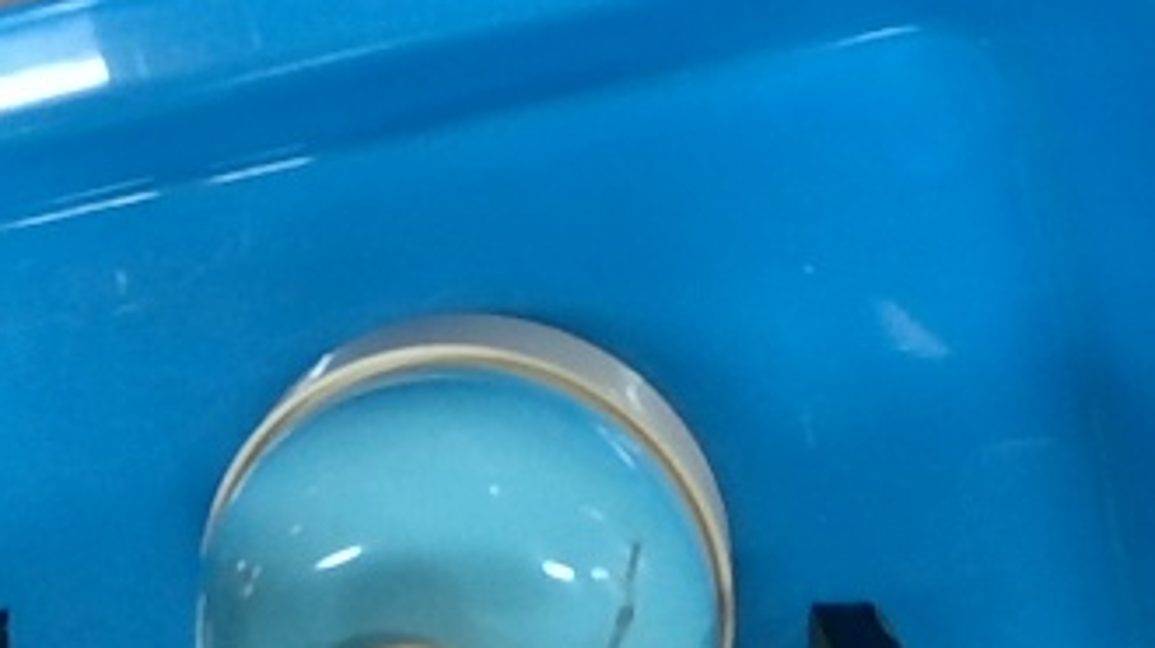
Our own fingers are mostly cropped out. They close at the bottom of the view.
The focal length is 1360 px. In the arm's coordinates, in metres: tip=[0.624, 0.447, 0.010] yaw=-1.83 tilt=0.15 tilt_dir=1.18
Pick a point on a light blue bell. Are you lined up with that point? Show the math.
Light blue bell: pixel (463, 611)
Going straight down, the gripper lands at: (408, 632)
Gap right in the picture ≈ 0.011 m
Gap up in the picture ≈ 0.015 m
Picture right, in the arm's axes = (cos(yaw), sin(yaw)) = (cos(-1.83), sin(-1.83)) = (-0.256, -0.967)
Picture up, in the arm's axes = (-sin(yaw), cos(yaw)) = (0.967, -0.256)
Move = gap right × picture right + gap up × picture up = 0.011 × (-0.256, -0.967) + 0.015 × (0.967, -0.256) = (0.012, -0.014) m
Goal = tip + move = (0.624, 0.447) + (0.012, -0.014) = (0.636, 0.433) m
Length of the move = √(0.012² + (-0.014)²) = 0.018 m
Lined up (within 0.02 m)? 0.018 < 0.02, so yes
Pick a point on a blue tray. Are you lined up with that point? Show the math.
Blue tray: pixel (1051, 204)
Going straight down, the gripper lands at: (408, 632)
Gap right in the picture ≈ 0.076 m
Gap up in the picture ≈ 0.051 m
Picture right, in the arm's axes = (cos(yaw), sin(yaw)) = (cos(-1.83), sin(-1.83)) = (-0.256, -0.967)
Picture up, in the arm's axes = (-sin(yaw), cos(yaw)) = (0.967, -0.256)
Move = gap right × picture right + gap up × picture up = 0.076 × (-0.256, -0.967) + 0.051 × (0.967, -0.256) = (0.030, -0.087) m
Goal = tip + move = (0.624, 0.447) + (0.030, -0.087) = (0.654, 0.360) m
Length of the move = √(0.030² + (-0.087)²) = 0.092 m
Lined up (within 0.02 m)? 0.092 ≥ 0.02, so no
